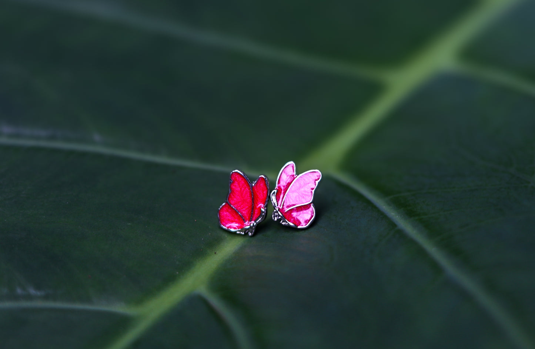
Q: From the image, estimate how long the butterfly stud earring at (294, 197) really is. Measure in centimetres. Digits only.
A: 1.1
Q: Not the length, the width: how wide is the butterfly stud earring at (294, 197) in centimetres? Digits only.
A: 0.7
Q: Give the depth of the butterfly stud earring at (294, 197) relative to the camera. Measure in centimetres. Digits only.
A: 12.6
